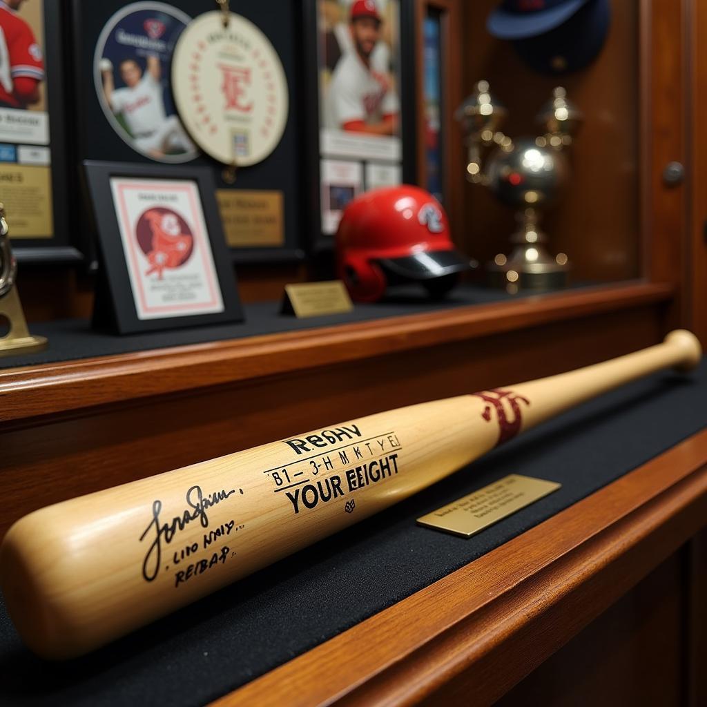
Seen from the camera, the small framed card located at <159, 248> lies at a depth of 1.24m.
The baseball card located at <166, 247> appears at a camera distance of 1.25m.
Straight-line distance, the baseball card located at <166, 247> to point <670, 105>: 0.90m.
